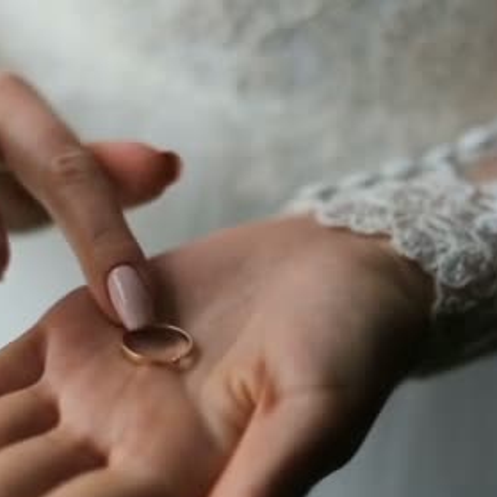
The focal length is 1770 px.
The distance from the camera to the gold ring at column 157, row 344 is 474 mm.
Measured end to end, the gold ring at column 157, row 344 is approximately 19 mm.
